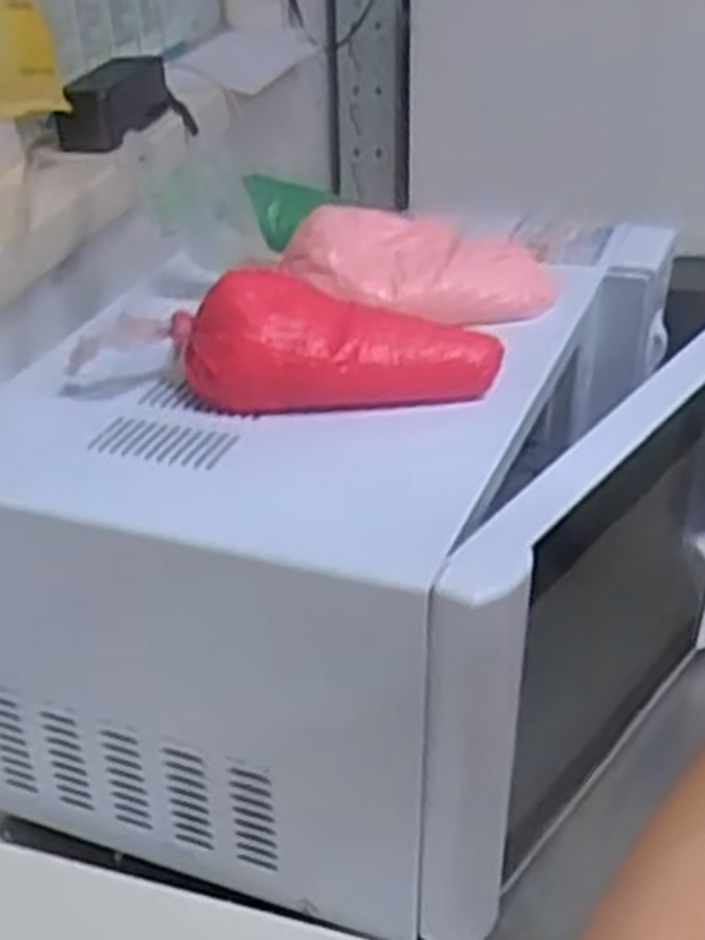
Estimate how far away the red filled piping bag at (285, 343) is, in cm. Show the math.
Opposite edges: (74, 348), (504, 346)
Actual span ≈ 23.3 cm
Apparent span = sqrt((504 - 74)^2 + (348 - 346)^2) = 430 px
Focal length ≈ 1130 px
Distance from the camera = focal length * actual span / apparent span = 1130 * 23.3 / 430 = 61.2 cm
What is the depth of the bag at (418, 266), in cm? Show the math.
Opposite edges: (292, 234), (552, 299)
Actual span ≈ 16.2 cm
Apparent span = sqrt((552 - 292)^2 + (299 - 234)^2) = 268 px
Distance from the camera = focal length * actual span / apparent span = 1130 * 16.2 / 268 = 68.3 cm
